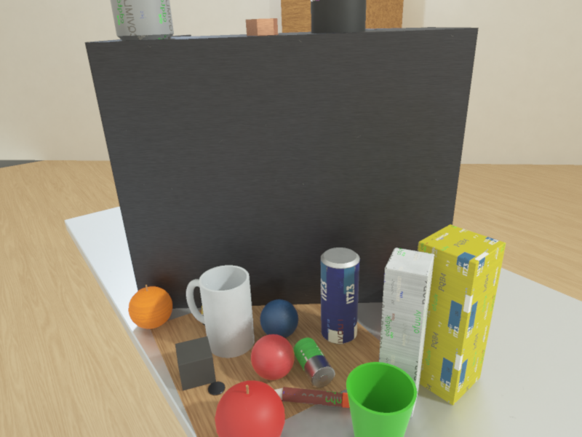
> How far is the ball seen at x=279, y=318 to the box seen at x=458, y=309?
24.6 cm
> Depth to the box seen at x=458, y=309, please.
46.9 cm
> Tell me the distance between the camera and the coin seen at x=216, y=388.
55.1 cm
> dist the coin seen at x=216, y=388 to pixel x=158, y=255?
23.2 cm
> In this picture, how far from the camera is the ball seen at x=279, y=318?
60.7 cm
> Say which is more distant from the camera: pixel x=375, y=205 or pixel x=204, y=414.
pixel x=375, y=205
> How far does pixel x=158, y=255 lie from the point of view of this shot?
67.5 cm
